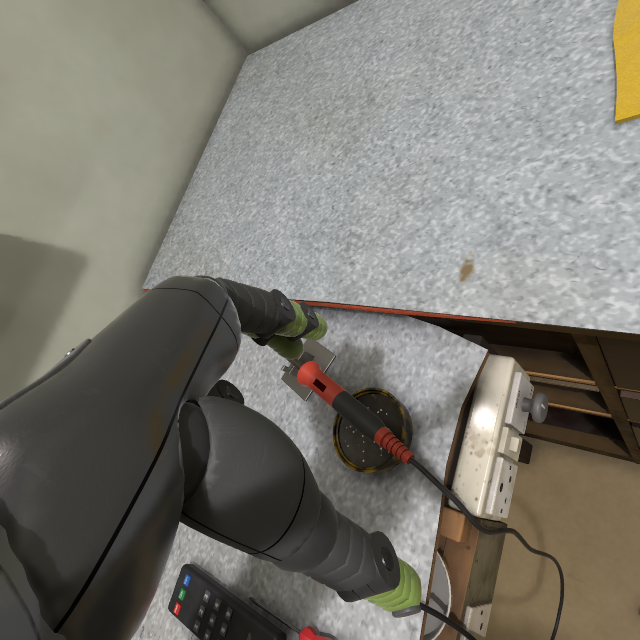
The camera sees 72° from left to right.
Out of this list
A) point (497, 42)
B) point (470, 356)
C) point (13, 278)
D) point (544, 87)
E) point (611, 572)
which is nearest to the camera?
point (470, 356)

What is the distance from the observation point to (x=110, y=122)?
717 millimetres

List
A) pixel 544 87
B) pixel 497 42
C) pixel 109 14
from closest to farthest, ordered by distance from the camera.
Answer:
pixel 544 87 → pixel 497 42 → pixel 109 14

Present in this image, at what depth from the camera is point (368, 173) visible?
1.720ft

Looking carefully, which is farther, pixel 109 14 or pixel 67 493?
pixel 109 14

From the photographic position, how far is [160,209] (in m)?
0.793

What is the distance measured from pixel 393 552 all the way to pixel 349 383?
30.8 centimetres

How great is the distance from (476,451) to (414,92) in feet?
1.379

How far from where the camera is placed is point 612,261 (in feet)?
1.059

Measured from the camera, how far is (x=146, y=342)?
0.100 metres

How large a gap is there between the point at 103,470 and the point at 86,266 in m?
0.729

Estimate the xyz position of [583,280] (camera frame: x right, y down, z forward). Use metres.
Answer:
(0.198, -0.030, 0.330)

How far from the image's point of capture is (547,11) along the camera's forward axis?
45.5cm

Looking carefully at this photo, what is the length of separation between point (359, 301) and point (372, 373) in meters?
0.075

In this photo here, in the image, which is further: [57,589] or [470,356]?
[470,356]

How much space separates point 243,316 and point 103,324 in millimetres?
671

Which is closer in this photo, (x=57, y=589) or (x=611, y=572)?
(x=57, y=589)

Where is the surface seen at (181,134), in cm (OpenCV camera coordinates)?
(-25.7, -34.4, 81.2)

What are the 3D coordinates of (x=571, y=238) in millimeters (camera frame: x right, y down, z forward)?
(199, -65, 348)

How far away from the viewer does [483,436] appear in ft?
1.205

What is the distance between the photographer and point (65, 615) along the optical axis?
0.060m

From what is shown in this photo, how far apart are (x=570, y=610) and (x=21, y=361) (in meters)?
1.080

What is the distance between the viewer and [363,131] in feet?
1.844
